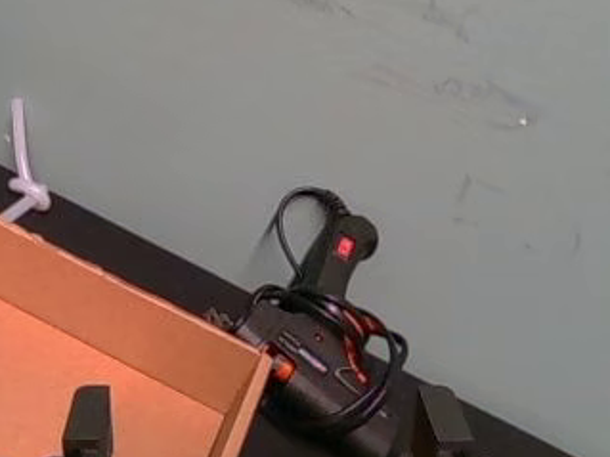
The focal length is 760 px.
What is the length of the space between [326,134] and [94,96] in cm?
13.6

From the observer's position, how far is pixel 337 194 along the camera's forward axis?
1.379ft

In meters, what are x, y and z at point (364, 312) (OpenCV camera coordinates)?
(0.029, 0.042, 0.386)

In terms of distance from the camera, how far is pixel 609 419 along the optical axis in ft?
1.46

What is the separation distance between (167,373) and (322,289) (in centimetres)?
8.5

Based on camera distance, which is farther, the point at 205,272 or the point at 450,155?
the point at 205,272

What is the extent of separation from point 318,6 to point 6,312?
214mm

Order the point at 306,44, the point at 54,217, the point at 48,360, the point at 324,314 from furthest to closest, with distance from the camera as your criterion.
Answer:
the point at 54,217, the point at 306,44, the point at 324,314, the point at 48,360

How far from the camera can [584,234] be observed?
1.322ft

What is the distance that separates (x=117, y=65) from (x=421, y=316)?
22.4cm

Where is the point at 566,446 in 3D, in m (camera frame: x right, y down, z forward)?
(0.149, 0.125, 0.454)

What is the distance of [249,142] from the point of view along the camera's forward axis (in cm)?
41.7

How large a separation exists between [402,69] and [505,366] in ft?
0.59

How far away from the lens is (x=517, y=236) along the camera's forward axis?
411 mm

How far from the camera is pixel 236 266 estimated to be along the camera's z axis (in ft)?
1.48

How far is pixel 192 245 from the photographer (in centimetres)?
45.1

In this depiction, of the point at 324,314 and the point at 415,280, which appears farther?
the point at 415,280

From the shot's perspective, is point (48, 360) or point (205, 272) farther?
point (205, 272)

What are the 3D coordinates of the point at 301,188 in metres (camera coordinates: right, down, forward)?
(-0.003, -0.023, 0.422)

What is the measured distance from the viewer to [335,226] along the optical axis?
0.41 metres

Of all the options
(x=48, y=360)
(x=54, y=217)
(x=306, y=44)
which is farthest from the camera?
(x=54, y=217)

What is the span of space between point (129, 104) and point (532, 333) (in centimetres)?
26.0

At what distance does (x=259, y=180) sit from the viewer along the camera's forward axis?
1.395 feet
